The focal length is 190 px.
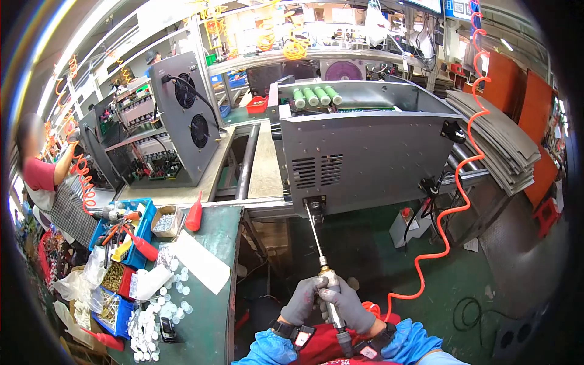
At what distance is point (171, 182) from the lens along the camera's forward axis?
74.5cm

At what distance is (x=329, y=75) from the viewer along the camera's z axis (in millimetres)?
1101

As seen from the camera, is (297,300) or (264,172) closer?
(297,300)

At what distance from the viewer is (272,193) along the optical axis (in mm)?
669

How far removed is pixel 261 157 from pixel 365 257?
1054 millimetres

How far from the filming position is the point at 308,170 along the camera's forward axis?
46.7 centimetres

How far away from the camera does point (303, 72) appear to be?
1.660 m

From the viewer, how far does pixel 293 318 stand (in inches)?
12.72

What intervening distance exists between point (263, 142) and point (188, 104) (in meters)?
0.408

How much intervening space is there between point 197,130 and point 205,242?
45.8cm

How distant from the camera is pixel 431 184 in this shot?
526mm

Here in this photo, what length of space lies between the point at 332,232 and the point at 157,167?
3.912ft

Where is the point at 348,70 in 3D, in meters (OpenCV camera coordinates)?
(0.375, -0.739, 1.081)

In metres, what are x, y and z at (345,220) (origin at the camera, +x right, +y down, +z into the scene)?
(0.376, 0.299, 1.292)

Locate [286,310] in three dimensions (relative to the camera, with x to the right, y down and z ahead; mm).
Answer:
(-17, 288, 336)

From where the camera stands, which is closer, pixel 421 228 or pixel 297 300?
pixel 297 300

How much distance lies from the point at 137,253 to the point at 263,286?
0.618 m

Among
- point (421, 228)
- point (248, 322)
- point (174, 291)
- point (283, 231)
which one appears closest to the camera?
point (174, 291)

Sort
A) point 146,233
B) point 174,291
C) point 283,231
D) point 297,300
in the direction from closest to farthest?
point 297,300 < point 174,291 < point 146,233 < point 283,231

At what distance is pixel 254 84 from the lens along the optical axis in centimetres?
132.8

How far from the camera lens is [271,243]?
1012mm

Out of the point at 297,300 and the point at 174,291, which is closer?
the point at 297,300

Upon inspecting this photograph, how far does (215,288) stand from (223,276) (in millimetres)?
41
